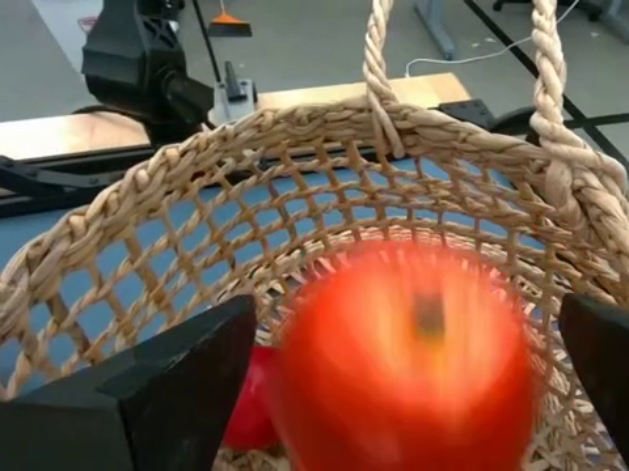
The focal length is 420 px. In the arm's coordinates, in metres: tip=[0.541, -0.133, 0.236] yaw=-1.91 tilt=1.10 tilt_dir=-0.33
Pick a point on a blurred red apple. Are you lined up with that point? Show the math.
Blurred red apple: at (410, 360)
Spot straight below the gripper: (405, 323)
Offset right in the image: about 0.000 m
Offset up in the image: about -0.010 m
Image right, in the arm's axes = (cos(yaw), sin(yaw)) = (cos(-1.91), sin(-1.91)) = (-0.333, -0.943)
Image up, in the arm's axes = (-sin(yaw), cos(yaw)) = (0.943, -0.333)
Move = offset right * image right + offset up * image up = 0.000 * (-0.333, -0.943) + (-0.010) * (0.943, -0.333) = (-0.009, 0.003) m
Target = tip + move = (0.541, -0.133) + (-0.009, 0.003) = (0.532, -0.130) m
Distance to move = sqrt((-0.009)^2 + 0.003^2) = 0.009 m
Lined up (within 0.02 m)? 0.009 < 0.02, so yes
